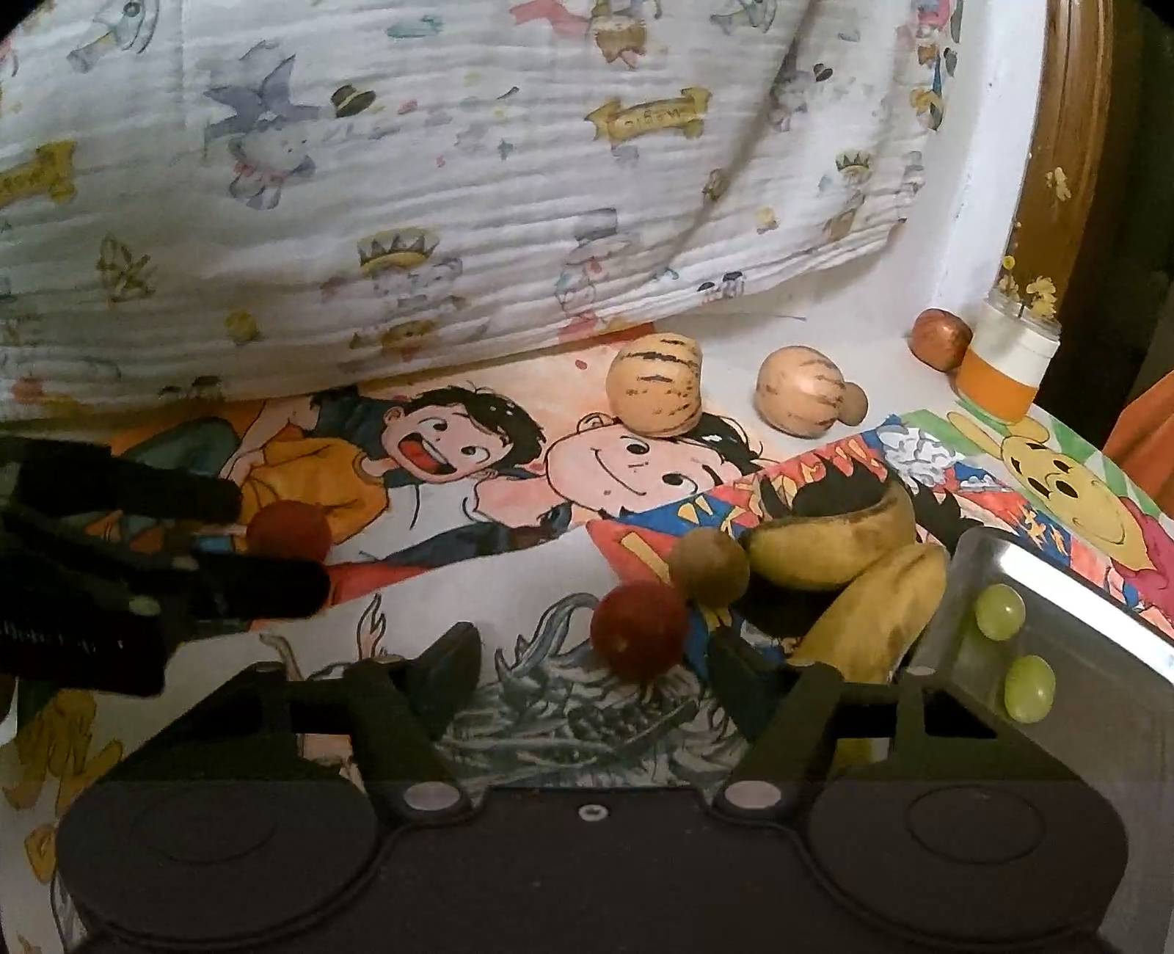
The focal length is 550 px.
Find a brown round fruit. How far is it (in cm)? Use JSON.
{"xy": [710, 567], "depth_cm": 18.2}
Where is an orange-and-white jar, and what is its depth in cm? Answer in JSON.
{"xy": [1010, 360], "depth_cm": 34.9}
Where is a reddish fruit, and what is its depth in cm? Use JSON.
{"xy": [941, 338], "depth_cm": 42.7}
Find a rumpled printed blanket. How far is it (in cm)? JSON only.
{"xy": [441, 169], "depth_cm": 19.6}
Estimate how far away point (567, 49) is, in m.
0.18
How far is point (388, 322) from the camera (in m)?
0.23
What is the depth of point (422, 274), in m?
0.22
